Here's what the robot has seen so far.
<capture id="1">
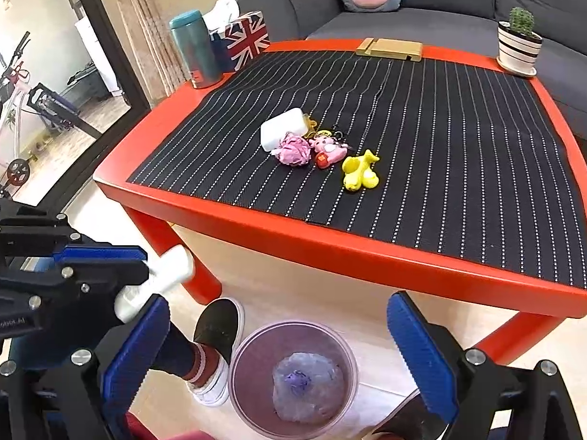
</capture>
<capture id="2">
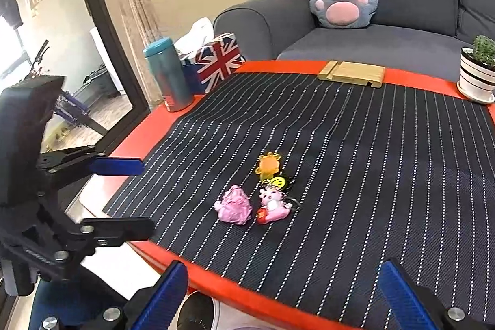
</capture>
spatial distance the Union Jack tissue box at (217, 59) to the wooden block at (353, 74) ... 307 millimetres
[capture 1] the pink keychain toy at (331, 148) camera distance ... 298 millimetres
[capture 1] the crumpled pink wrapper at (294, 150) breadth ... 35 millimetres
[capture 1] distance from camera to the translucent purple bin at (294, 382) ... 556 millimetres
